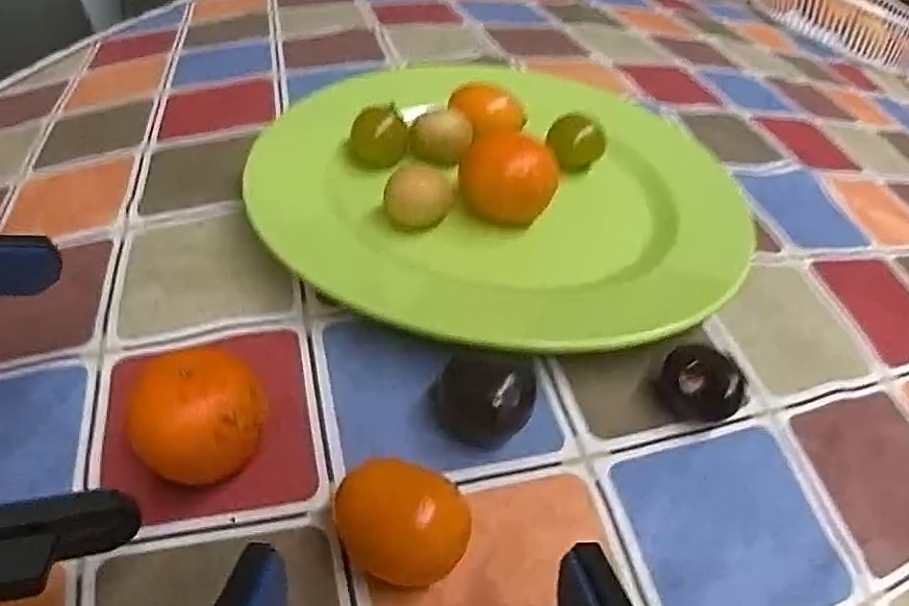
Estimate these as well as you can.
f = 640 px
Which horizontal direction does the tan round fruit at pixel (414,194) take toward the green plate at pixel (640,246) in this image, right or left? Right
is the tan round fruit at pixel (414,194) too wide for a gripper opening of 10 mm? Yes
